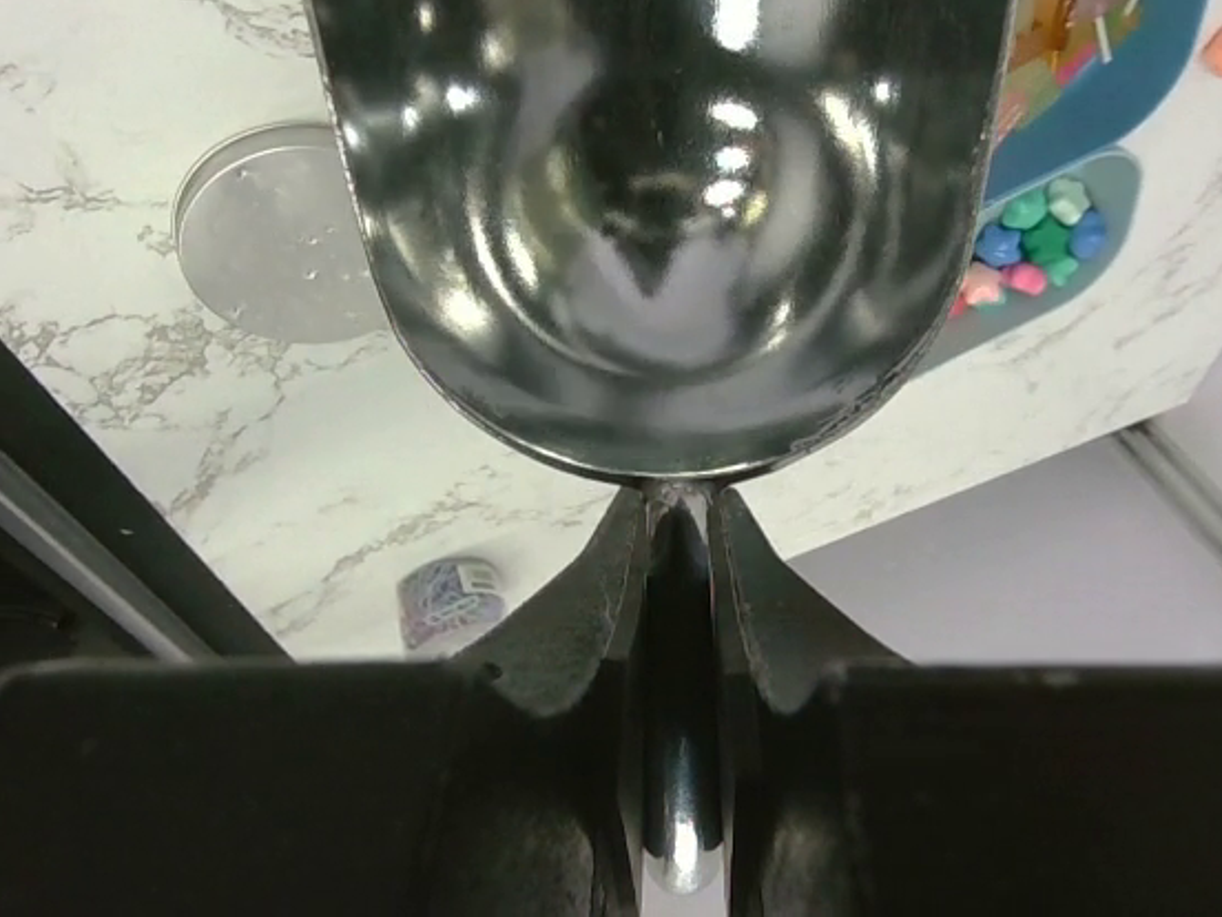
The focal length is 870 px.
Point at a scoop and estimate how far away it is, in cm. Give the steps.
Pixel: (660, 102)
Endpoints: (348, 168), (984, 168)
Apparent span = 984 - 348 = 636 px
Real span ≈ 8.8 cm
Depth = focal length × real span / apparent span = 870 × 8.8 / 636 = 12.0 cm
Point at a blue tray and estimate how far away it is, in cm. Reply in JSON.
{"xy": [1112, 98], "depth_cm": 37.4}
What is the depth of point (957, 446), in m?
0.620
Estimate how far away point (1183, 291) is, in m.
0.590
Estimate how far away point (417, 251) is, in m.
0.125
